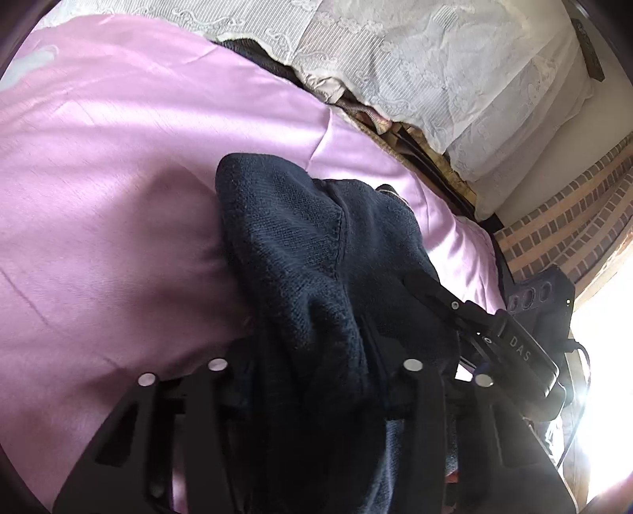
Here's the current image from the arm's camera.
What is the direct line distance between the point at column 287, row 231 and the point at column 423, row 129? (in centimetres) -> about 57.8 cm
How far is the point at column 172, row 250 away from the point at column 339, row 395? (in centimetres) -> about 10.3 cm
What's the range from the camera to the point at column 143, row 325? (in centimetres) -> about 8.1 cm
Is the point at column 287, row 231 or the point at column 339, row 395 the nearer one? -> the point at column 339, row 395
